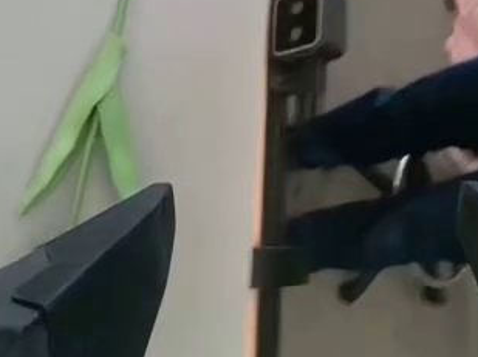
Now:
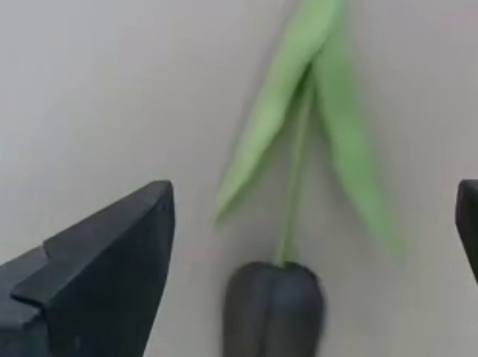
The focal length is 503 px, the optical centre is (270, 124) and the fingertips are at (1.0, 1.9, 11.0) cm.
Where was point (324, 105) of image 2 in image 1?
[104, 136]
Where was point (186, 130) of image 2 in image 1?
[0, 152]
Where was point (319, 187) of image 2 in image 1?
[99, 191]
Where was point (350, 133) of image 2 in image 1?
[122, 155]
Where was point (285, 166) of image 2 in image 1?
[75, 177]
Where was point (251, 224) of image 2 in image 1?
[46, 218]
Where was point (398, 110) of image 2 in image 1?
[159, 142]
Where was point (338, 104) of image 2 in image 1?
[114, 136]
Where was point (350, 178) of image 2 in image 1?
[121, 185]
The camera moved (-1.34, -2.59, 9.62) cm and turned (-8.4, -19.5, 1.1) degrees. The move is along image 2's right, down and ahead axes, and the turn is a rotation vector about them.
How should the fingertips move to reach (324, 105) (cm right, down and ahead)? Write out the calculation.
Match in image 1: (104, 136)
Lens distortion: small
With the camera's turn undone = (104, 136) rotated by (8.4, 19.5, -1.1) degrees = (280, 64)
Disparity in x = 280 - 324 = -44 px
Pixels from centre = 280 - 270 = 10 px
Depth = (focal length * move right - pixels from centre * move ahead) / disparity = (503 * (-1.34) - 10 * 9.62) / (-44) = (-674.02 - 96.2) / (-44) = -770.22 / (-44) = 17.5 cm
Right of the camera = (x - centre x) * depth / focal length = (324 - 270) * 17.5 / 503 = 1.9 cm
Down from the camera = (y - centre y) * depth / focal length = (105 - 124) * 17.5 / 503 = -0.7 cm
Offset = (right, down, depth) - fingertips = (1.9, -0.7, 17.5) - (1.0, 1.9, 11.0) = (0.9, -2.6, 6.5) cm
Between the fingers? no
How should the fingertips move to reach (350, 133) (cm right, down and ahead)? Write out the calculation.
Match in image 1: (122, 155)
Lens distortion: small
With the camera's turn undone = (122, 155) rotated by (8.4, 19.5, -1.1) degrees = (297, 82)
Disparity in x = 297 - 350 = -53 px
Pixels from centre = 297 - 270 = 27 px
Depth = (focal length * move right - pixels from centre * move ahead) / disparity = (503 * (-1.34) - 27 * 9.62) / (-53) = (-674.02 - 259.74) / (-53) = -933.76 / (-53) = 17.6 cm
Right of the camera = (x - centre x) * depth / focal length = (350 - 270) * 17.6 / 503 = 2.8 cm
Down from the camera = (y - centre y) * depth / focal length = (133 - 124) * 17.6 / 503 = 0.3 cm
Offset = (right, down, depth) - fingertips = (2.8, 0.3, 17.6) - (1.0, 1.9, 11.0) = (1.8, -1.6, 6.6) cm
Between the fingers? no
